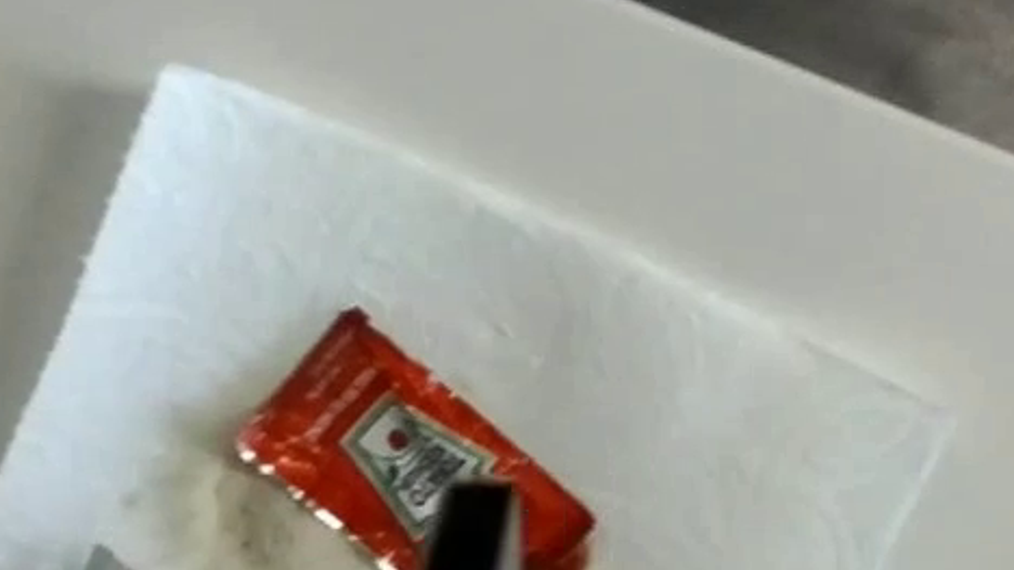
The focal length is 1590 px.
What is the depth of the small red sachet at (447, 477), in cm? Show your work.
Physical span ~ 3.9 cm
Edges: (375, 562), (492, 426)
Apparent span = sqrt((492 - 375)**2 + (562 - 426)**2) = 179 px
Depth = focal length * physical span / apparent span = 1590 * 3.9 / 179 = 34.6 cm
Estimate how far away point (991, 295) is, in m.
0.341
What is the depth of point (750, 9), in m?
1.141
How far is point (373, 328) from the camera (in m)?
0.330
